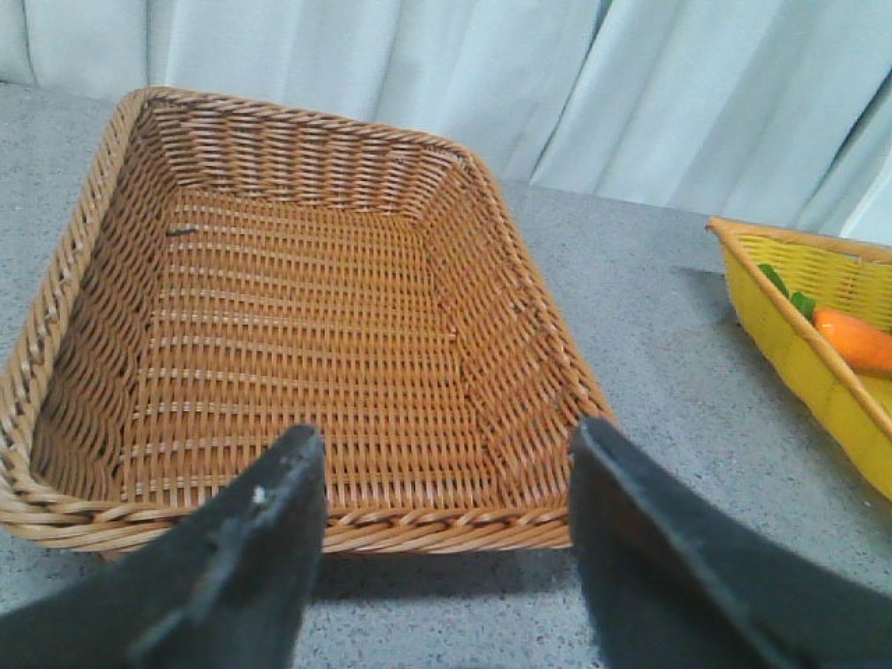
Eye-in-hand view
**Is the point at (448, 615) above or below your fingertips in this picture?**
Below.

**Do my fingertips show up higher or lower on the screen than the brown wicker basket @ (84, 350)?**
Lower.

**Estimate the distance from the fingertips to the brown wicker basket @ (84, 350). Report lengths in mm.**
About 226 millimeters.

